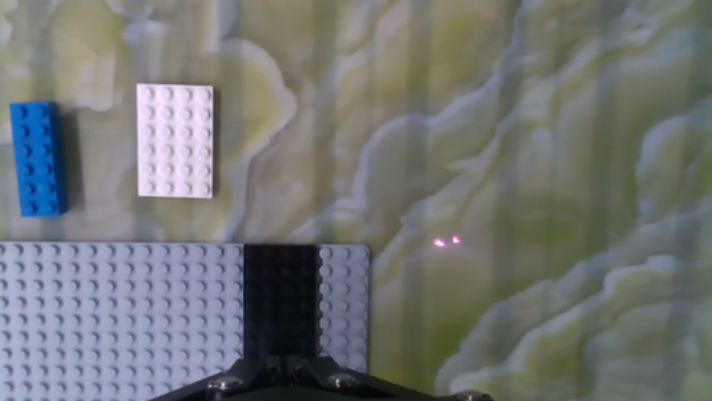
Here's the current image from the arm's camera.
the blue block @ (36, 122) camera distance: 25 cm
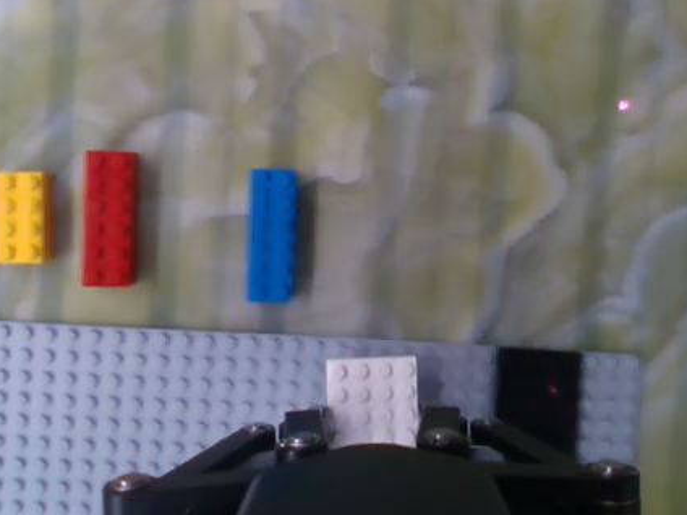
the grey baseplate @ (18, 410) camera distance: 26 cm
